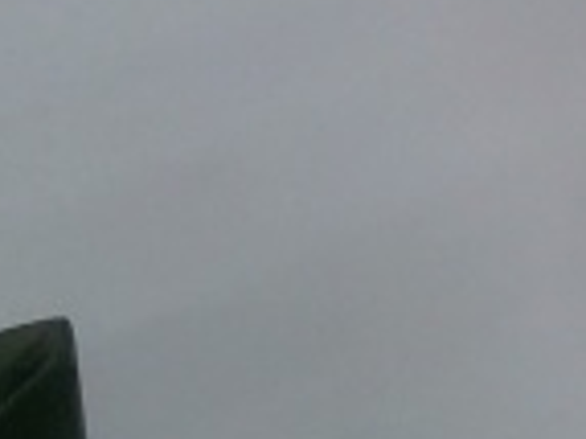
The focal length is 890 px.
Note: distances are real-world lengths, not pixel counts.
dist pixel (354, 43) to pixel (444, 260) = 3.1 in
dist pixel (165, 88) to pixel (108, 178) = 1.3 in
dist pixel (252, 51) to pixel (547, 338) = 4.9 in
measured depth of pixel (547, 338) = 9.0 in
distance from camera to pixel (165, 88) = 10.7 in
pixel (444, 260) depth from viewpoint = 9.5 in
